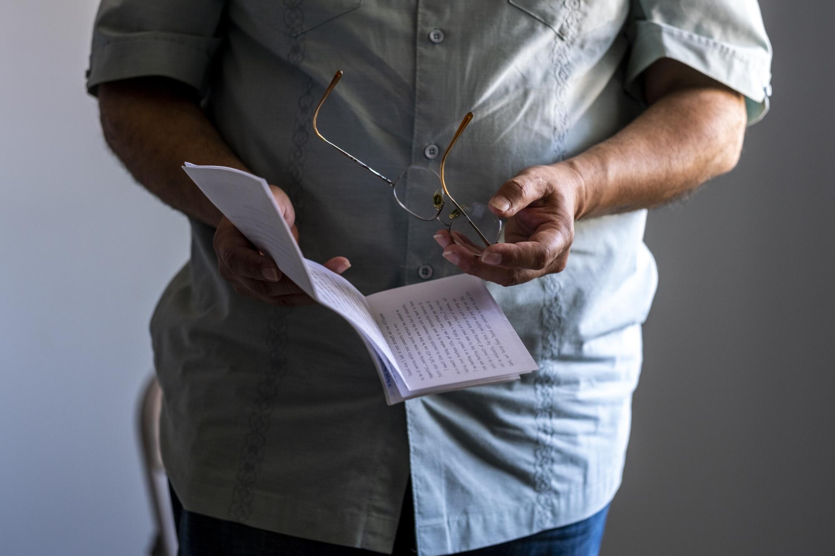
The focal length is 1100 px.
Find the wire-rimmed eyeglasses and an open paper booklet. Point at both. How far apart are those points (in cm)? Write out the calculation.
Wire-rimmed eyeglasses: pixel (431, 195), depth: about 72.3 cm
Open paper booklet: pixel (389, 318), depth: about 70.0 cm
Difference across the image: about 8.5 cm
Depth difference = 72.3 - 70.0 = 2.3 cm
Distance = sqrt(difference across the image^2 + depth difference^2) = sqrt(8.5^2 + 2.3^2) = 8.8 cm
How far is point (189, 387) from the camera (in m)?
0.812
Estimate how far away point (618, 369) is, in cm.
82.3
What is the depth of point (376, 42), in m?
0.760
